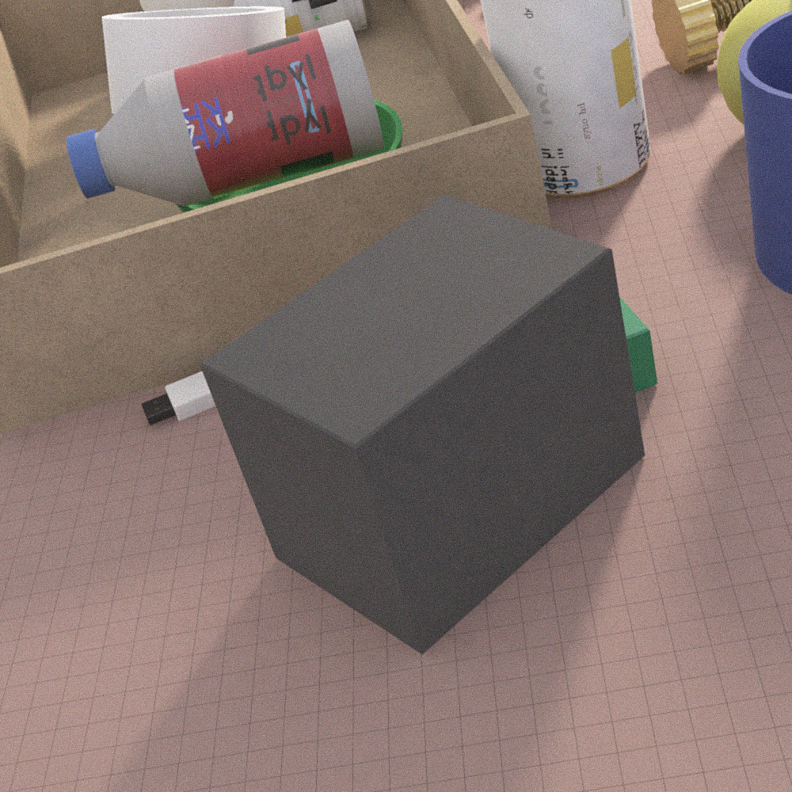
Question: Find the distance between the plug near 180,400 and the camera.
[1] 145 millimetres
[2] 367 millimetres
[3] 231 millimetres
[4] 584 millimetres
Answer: [4] 584 millimetres

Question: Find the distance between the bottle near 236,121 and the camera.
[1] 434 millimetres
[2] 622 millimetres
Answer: [2] 622 millimetres

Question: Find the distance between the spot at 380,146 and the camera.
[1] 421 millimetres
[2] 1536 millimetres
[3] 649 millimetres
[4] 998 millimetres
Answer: [3] 649 millimetres

